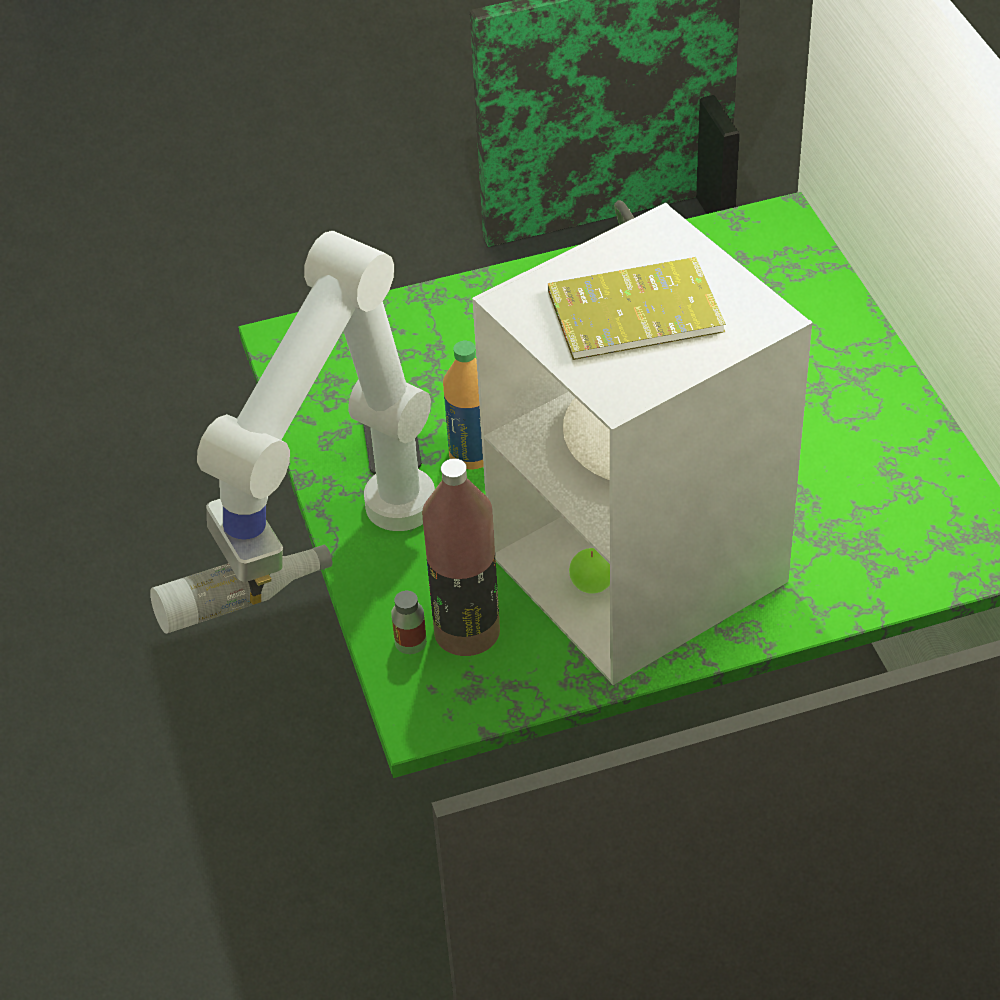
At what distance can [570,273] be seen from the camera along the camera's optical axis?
8.370 feet

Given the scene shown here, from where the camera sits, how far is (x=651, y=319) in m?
2.47

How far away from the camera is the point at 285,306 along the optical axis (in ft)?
13.95

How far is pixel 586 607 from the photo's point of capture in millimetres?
2791

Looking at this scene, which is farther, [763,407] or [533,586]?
[533,586]

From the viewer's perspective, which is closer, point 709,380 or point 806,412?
point 709,380

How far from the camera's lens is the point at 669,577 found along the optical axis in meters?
2.63

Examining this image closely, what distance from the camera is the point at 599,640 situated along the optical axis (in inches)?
108.34

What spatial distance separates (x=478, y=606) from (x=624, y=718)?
887 millimetres

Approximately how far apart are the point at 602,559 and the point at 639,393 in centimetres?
42.4

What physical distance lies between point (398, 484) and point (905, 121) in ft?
2.85

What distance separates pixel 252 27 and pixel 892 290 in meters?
2.31

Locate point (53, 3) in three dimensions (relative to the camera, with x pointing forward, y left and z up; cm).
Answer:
(503.7, 107.5, 119.5)

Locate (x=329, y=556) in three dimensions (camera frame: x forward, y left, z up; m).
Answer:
(2.688, 0.219, -0.073)

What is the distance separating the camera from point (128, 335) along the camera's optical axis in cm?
421.2

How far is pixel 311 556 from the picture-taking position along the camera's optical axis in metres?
2.68

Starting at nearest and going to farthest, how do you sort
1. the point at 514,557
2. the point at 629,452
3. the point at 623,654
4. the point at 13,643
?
the point at 629,452, the point at 623,654, the point at 514,557, the point at 13,643
